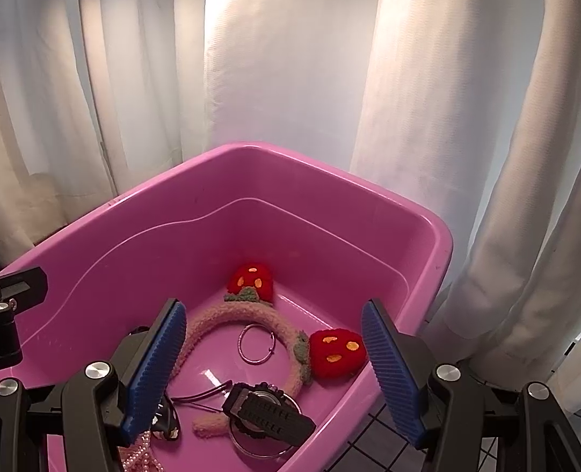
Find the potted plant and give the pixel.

no potted plant in view

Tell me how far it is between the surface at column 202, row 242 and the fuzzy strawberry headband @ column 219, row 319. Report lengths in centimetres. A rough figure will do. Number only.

9

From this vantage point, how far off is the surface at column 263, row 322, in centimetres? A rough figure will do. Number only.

37

